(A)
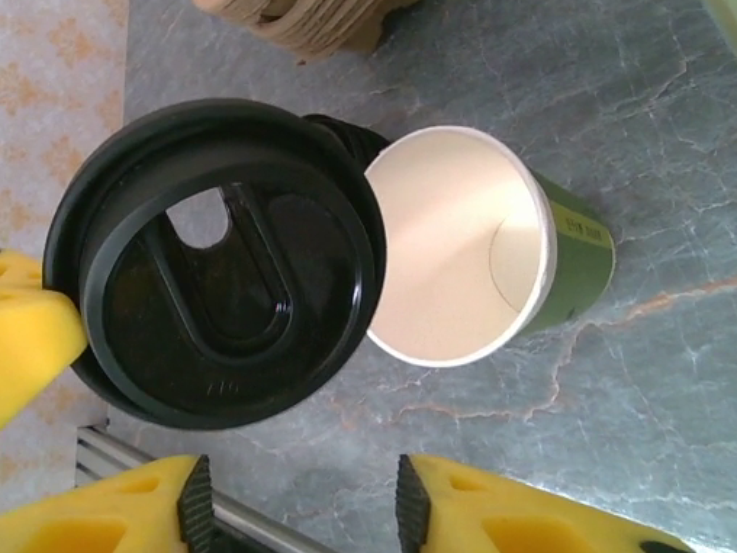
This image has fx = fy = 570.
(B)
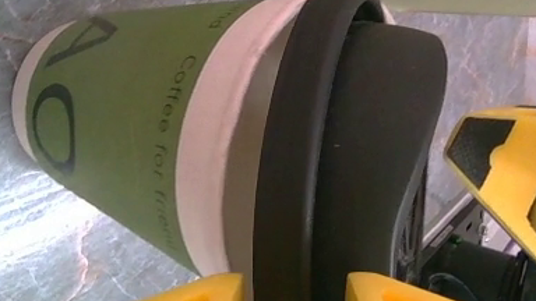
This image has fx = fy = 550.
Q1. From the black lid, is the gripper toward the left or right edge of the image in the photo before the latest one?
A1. right

